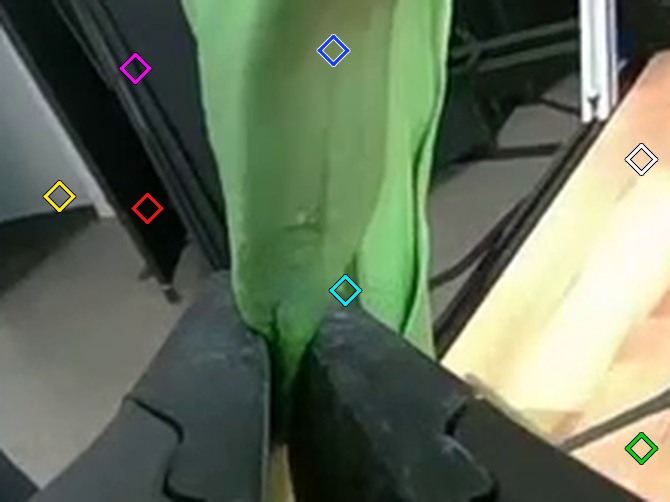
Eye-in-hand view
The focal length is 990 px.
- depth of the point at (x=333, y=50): 86 millimetres
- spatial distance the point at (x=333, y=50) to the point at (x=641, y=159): 608 millimetres
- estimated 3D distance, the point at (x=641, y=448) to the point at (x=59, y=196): 3763 millimetres
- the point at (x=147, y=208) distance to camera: 2934 millimetres
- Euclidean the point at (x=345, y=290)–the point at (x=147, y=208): 2892 millimetres
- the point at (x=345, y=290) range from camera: 101 millimetres
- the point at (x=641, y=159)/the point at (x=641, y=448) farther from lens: the point at (x=641, y=159)
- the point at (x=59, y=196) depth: 3973 millimetres
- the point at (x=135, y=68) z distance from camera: 2411 millimetres
